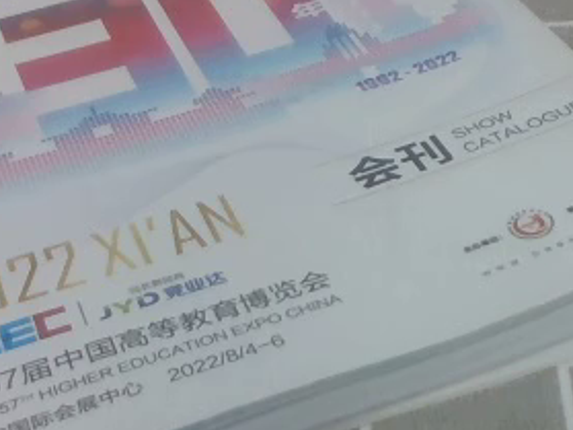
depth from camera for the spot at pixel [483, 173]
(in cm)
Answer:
around 33.0 centimetres
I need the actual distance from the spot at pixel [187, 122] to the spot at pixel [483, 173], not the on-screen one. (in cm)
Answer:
around 9.0 centimetres
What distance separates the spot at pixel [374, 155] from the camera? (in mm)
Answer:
around 343 millimetres
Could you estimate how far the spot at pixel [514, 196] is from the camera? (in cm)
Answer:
around 32.2 centimetres
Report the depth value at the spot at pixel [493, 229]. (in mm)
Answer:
around 313 millimetres
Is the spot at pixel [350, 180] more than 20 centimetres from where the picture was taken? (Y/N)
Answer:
Y
